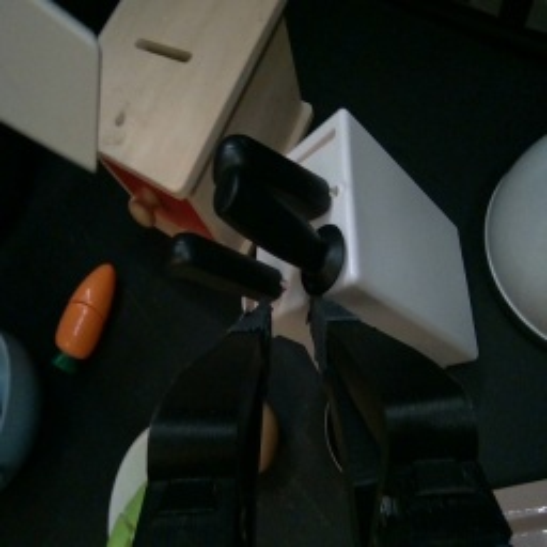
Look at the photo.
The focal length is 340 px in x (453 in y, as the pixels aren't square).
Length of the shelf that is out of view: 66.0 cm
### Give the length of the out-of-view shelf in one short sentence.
The shelf is 66.0 cm long.

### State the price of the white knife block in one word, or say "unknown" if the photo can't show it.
Unknown

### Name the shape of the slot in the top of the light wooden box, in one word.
Oblong

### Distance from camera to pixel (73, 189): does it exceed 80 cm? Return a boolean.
False

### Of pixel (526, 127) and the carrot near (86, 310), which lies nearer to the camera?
Pixel (526, 127).

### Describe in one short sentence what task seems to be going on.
The gripper seems to be reaching for a black handle in the white block.

